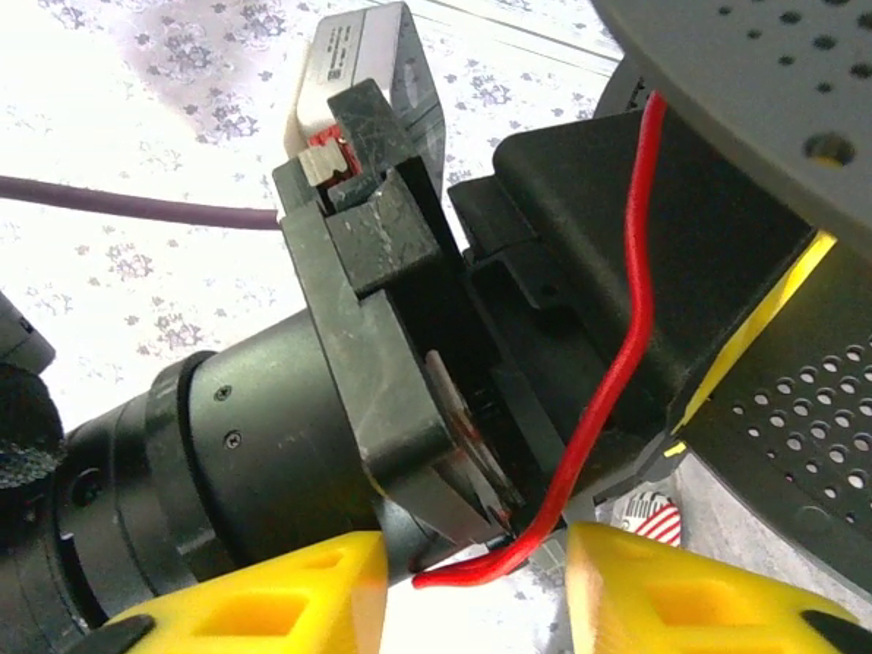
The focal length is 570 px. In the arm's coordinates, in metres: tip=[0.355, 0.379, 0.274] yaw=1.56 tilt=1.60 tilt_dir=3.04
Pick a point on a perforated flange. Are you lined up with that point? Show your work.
Perforated flange: pixel (808, 81)
Going straight down, the gripper lands at: (476, 553)
Gap right in the image ≈ 0.074 m
Gap up in the image ≈ -0.024 m (measured in the arm's xy plane; from this camera angle, the point appears above the landing spot)
Image right, in the arm's axes = (cos(yaw), sin(yaw)) = (cos(1.56), sin(1.56)) = (0.011, 1.000)
Image up, in the arm's axes = (-sin(yaw), cos(yaw)) = (-1.000, 0.011)
Move = gap right · image right + gap up · image up = 0.074 · (0.011, 1.000) + (-0.024) · (-1.000, 0.011) = (0.025, 0.074) m
Target = tip + move = (0.355, 0.379) + (0.025, 0.074) = (0.380, 0.453) m
Distance to move = √(0.025² + 0.074²) = 0.078 m
Lined up (within 0.02 m)? 0.078 ≥ 0.02, so no
